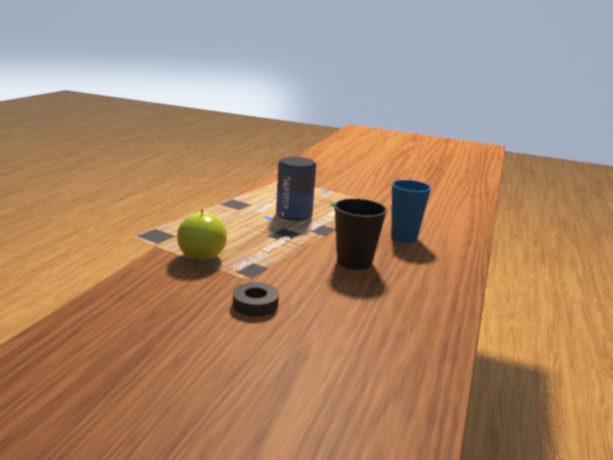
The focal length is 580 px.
If I'm looking through this camera, how far away is the cup at (357, 231)?

About 90.0 cm

How far from the camera would you say point (393, 161) is?

About 158.8 cm

Estimate how far from the lens the can at (295, 188) is.

About 109.0 cm

Farther one, point (283, 164) or point (34, 315)?

Point (34, 315)

